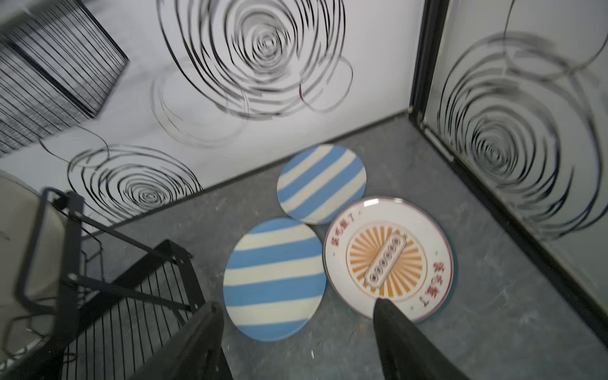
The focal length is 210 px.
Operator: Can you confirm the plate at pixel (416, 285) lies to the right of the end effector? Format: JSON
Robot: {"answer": true}
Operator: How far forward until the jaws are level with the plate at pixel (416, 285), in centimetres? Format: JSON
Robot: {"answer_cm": 16.9}
